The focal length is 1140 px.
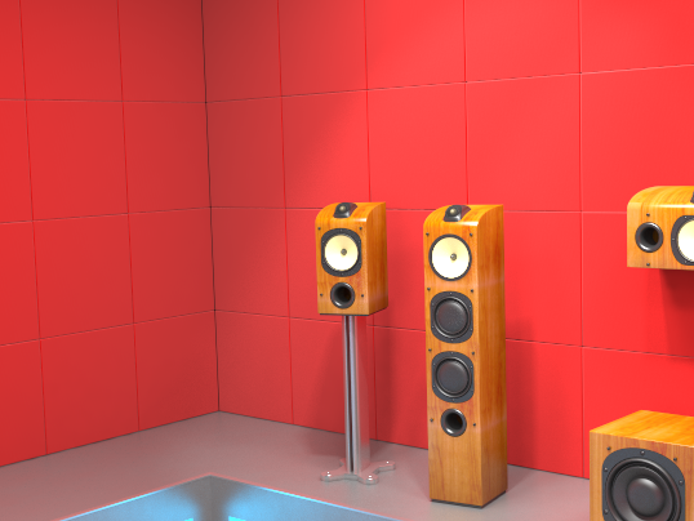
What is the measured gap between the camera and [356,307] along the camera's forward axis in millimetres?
4246

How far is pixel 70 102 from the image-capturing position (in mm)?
4873

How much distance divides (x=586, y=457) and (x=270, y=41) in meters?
2.29

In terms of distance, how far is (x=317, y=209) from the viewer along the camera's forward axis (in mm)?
5048

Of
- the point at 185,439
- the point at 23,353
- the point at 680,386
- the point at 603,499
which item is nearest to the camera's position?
the point at 603,499

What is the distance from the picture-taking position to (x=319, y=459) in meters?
4.66

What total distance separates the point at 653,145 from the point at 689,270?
0.45 m

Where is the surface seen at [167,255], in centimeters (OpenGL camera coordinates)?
(-84, 2, -531)

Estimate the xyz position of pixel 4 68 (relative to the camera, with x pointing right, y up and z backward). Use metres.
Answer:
(-1.39, 0.78, -4.63)

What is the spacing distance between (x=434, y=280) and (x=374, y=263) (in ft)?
1.27

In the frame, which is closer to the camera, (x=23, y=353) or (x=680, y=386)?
(x=680, y=386)

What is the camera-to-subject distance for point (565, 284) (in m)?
4.27

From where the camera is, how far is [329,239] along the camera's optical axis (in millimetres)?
4253

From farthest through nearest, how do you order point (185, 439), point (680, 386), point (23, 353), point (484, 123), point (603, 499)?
point (185, 439) → point (23, 353) → point (484, 123) → point (680, 386) → point (603, 499)

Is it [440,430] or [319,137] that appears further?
[319,137]

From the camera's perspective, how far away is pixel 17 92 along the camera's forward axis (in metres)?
4.67

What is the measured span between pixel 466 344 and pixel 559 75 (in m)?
1.07

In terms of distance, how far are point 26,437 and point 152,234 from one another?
1085 millimetres

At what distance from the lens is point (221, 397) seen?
5.58 m

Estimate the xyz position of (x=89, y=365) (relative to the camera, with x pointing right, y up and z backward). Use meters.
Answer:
(-1.13, -0.46, -5.00)

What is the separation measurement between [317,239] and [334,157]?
0.77 metres

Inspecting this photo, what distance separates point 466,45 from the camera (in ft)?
14.6
